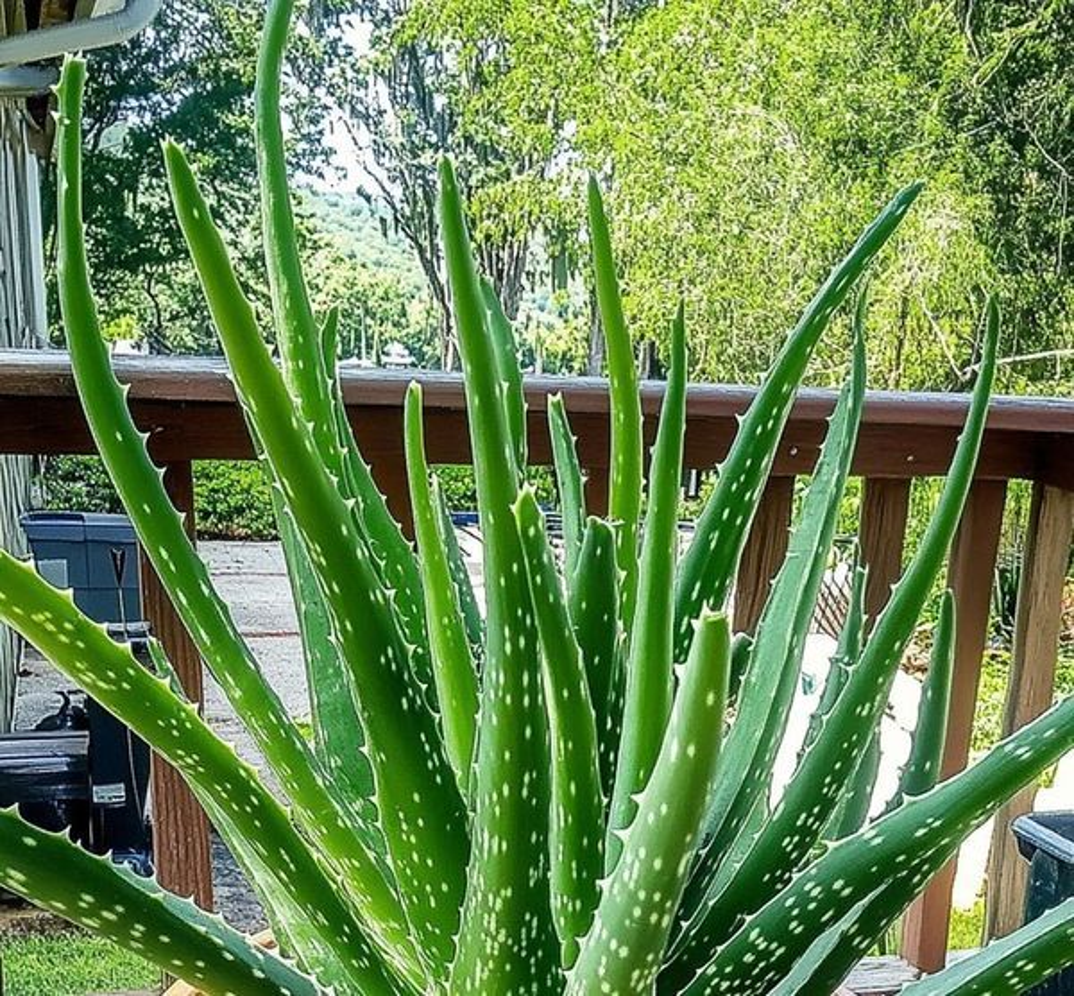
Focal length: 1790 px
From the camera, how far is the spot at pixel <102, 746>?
4.16 m
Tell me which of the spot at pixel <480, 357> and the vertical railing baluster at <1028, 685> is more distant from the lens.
the vertical railing baluster at <1028, 685>
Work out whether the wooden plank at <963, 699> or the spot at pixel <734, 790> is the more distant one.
the wooden plank at <963, 699>
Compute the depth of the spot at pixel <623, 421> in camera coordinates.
2.00 m
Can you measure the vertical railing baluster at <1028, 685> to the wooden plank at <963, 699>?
0.11 m
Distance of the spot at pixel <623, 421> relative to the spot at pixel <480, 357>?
0.23 m
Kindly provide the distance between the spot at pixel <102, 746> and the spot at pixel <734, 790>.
2.54 m
